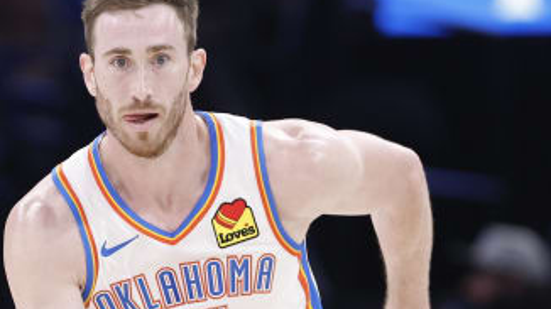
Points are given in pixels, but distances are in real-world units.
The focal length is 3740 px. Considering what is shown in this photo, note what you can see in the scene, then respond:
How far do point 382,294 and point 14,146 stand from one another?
3.20 metres

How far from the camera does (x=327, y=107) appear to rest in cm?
2207

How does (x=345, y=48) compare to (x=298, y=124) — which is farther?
(x=345, y=48)

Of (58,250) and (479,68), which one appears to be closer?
(58,250)

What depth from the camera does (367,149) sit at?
10.4 metres

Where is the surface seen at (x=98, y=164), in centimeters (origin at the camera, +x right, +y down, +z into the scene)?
(-48, 3, 1024)

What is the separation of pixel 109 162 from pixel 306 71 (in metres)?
11.7

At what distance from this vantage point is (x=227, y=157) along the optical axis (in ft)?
33.7

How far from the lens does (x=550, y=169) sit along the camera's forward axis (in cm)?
2515

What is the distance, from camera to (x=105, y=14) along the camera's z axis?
9883 millimetres

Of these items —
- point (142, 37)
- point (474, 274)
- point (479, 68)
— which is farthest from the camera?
point (479, 68)

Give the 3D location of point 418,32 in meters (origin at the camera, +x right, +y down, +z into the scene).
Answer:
(0.94, -0.80, 24.62)

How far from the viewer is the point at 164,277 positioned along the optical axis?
32.6ft

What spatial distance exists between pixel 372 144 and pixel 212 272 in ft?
2.32

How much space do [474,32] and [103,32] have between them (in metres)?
14.8

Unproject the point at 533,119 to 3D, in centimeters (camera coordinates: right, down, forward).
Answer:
(173, -24, 2524)

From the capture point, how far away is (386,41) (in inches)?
1019

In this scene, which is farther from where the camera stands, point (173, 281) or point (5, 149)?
point (5, 149)

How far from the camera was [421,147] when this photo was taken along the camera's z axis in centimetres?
2362

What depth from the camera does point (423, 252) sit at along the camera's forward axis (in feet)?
34.8

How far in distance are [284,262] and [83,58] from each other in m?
0.79

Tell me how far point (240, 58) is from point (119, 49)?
41.1ft

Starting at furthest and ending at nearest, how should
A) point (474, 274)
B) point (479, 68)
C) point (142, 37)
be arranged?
point (479, 68)
point (474, 274)
point (142, 37)
